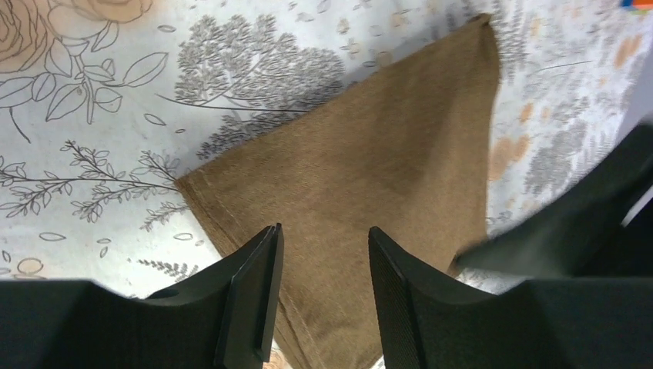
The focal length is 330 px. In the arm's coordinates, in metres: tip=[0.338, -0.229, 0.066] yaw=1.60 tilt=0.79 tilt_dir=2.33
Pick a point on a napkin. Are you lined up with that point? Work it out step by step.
Napkin: at (370, 154)
Going straight down, the gripper lands at: (274, 197)
Error right in the picture ≈ 0.067 m
Error up in the picture ≈ 0.014 m
Picture right, in the arm's axes = (cos(yaw), sin(yaw)) = (cos(1.60), sin(1.60)) = (-0.029, 1.000)
Picture up, in the arm's axes = (-sin(yaw), cos(yaw)) = (-1.000, -0.029)
Move = error right × picture right + error up × picture up = 0.067 × (-0.029, 1.000) + 0.014 × (-1.000, -0.029) = (-0.016, 0.067) m
Goal = tip + move = (0.338, -0.229) + (-0.016, 0.067) = (0.322, -0.162) m
Length of the move = √((-0.016)² + 0.067²) = 0.069 m
Lined up (within 0.02 m)? 0.069 ≥ 0.02, so no
